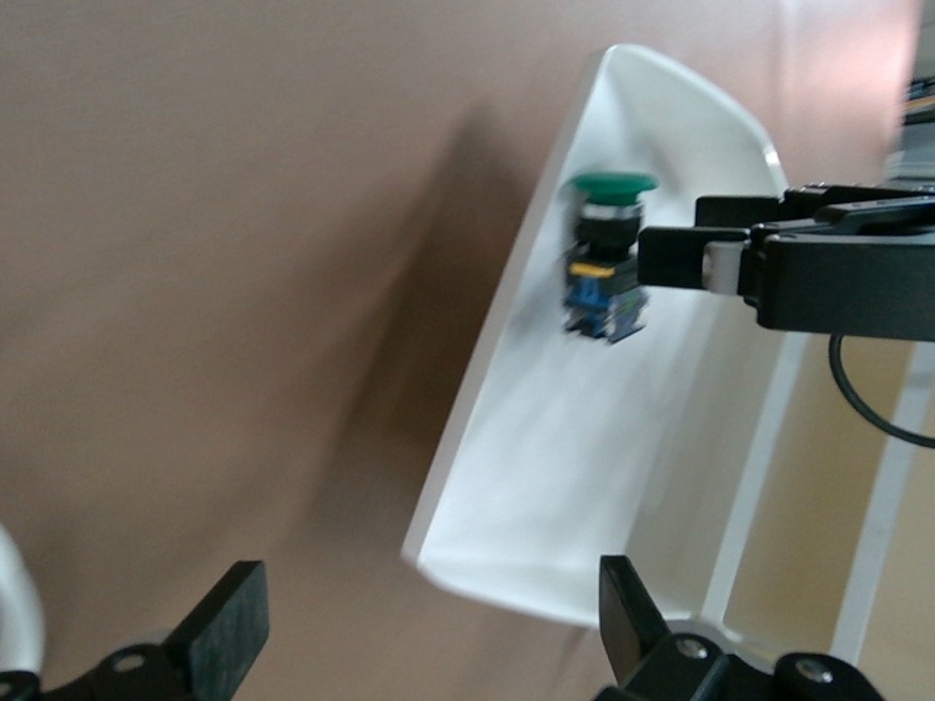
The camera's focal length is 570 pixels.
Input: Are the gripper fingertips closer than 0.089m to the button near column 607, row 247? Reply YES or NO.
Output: NO.
